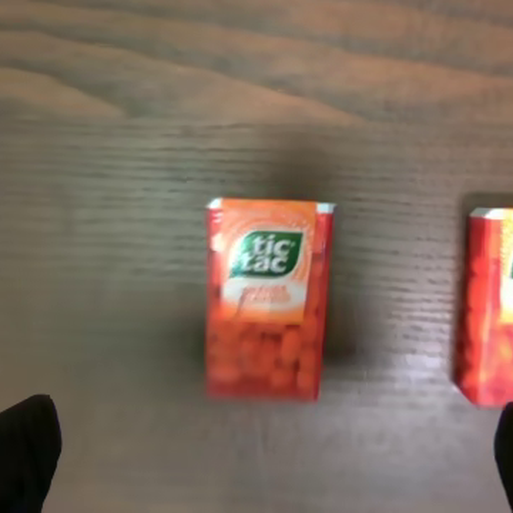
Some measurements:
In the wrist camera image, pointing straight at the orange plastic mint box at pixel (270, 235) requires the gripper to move up.
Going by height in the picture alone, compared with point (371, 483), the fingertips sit higher.
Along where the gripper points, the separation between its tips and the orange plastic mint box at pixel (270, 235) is 53 mm.
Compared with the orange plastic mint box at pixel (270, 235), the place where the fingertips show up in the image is lower.
